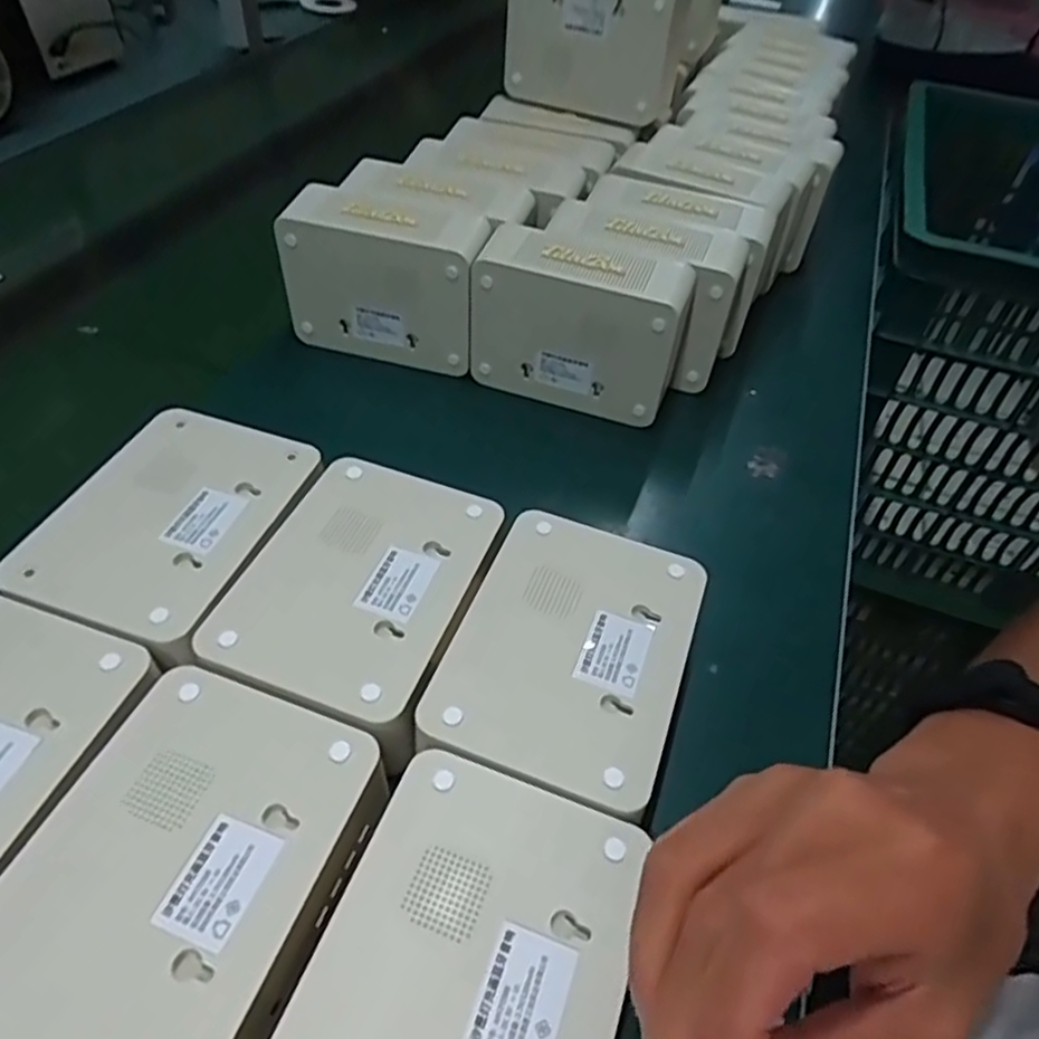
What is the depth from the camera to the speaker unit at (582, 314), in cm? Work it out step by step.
Edges: (471, 292), (679, 347)
Physical size across the line of sight ≈ 15.2 cm
Apparent size = √((679 - 471)² + (347 - 292)²) = 215 px
Focal length ≈ 740 px
Distance = focal length · physical size / apparent size = 740 · 15.2 / 215 = 52.3 cm
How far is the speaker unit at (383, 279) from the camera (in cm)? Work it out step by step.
Edges: (273, 226), (475, 259)
Physical size across the line of sight ≈ 15.0 cm
Apparent size = √((475 - 273)² + (259 - 226)²) = 205 px
Distance = focal length · physical size / apparent size = 740 · 15.0 / 205 = 54.1 cm
